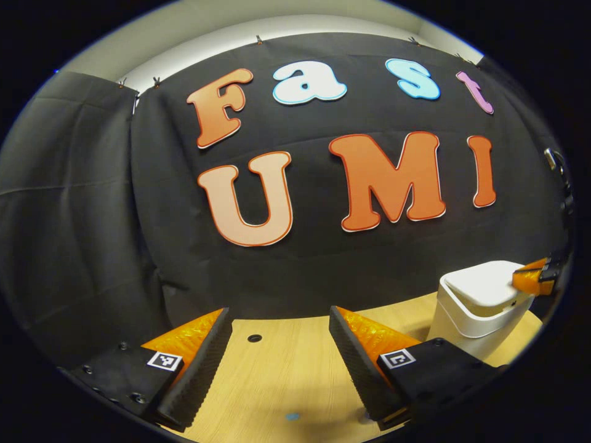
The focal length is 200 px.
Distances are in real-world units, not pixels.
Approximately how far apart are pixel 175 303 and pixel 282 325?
38.8cm

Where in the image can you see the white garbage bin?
(475, 307)

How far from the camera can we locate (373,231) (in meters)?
0.504

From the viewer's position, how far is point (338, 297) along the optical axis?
55.6cm

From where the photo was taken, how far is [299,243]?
0.531 meters

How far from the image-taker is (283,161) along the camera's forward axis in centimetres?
50.0

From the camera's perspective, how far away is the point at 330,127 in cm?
47.3

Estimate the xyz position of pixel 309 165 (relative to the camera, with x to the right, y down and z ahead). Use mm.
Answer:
(40, -167, 496)

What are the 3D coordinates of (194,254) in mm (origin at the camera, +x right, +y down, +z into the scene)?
(-331, 124, 575)

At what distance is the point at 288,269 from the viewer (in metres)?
0.548

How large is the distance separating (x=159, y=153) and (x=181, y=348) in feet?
2.364

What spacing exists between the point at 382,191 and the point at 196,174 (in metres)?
0.566

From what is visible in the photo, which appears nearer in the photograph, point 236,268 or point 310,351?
point 310,351

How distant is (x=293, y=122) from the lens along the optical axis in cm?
48.3

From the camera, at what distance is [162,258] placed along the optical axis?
1.786 ft

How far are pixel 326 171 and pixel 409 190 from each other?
239 millimetres

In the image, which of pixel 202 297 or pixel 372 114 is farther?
pixel 202 297
